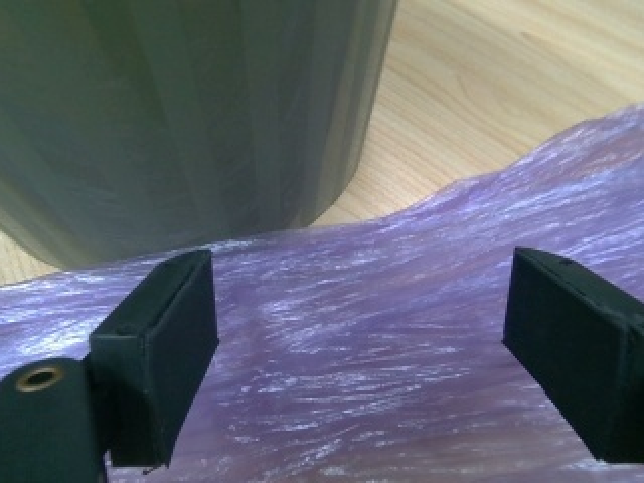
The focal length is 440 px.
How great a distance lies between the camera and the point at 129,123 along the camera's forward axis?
91 millimetres

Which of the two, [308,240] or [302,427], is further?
[308,240]

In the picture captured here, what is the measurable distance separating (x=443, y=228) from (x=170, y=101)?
0.109 meters

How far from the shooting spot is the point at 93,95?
0.083m

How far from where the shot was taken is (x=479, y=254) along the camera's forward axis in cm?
15.7

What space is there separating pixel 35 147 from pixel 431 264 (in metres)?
0.121

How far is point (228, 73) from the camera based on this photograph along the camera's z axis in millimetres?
90

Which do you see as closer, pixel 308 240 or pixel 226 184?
pixel 226 184

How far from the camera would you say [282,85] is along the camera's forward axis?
0.100m

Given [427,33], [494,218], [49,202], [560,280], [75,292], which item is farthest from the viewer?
[427,33]

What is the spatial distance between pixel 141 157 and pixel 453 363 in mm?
105

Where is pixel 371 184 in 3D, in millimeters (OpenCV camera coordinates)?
(20, -23, 175)

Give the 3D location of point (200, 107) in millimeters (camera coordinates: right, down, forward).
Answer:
(-26, -29, 94)

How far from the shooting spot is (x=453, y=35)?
242 millimetres

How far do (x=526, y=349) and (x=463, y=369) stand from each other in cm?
4.7

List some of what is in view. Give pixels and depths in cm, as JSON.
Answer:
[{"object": "bag", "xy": [548, 202], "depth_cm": 17.2}, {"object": "bin wall", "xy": [145, 121], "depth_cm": 9.2}]

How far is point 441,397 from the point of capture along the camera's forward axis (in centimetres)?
12.8

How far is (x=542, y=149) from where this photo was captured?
0.623ft
